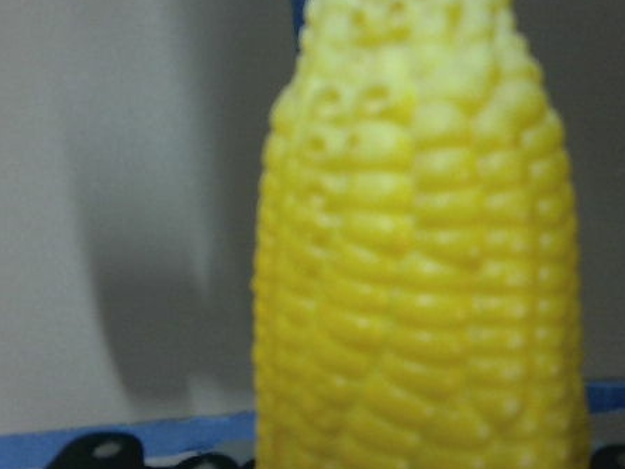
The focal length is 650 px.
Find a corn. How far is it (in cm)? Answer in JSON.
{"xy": [421, 247], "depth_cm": 8.9}
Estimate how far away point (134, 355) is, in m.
0.15
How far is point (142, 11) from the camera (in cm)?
13.5
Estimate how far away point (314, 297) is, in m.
0.09
